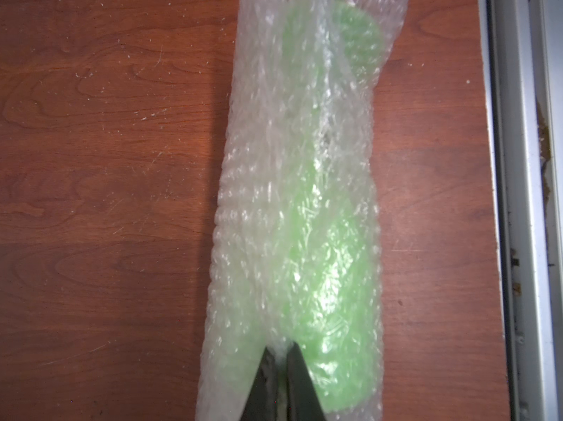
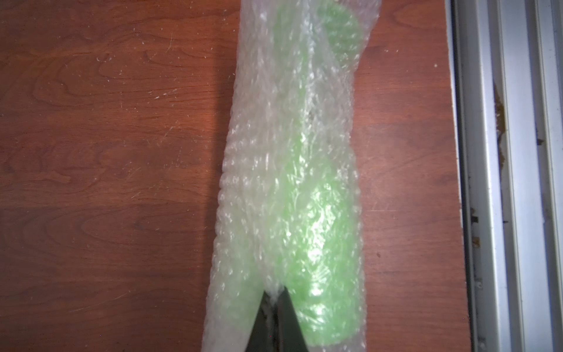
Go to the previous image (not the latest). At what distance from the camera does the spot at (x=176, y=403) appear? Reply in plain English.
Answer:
I'd say 17.5 cm.
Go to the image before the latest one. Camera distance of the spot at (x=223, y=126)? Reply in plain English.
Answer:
19.0 cm.
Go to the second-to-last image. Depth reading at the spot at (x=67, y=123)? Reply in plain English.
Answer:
It's about 20.7 cm away.
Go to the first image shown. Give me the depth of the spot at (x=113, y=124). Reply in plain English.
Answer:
Estimated at 20.1 cm.
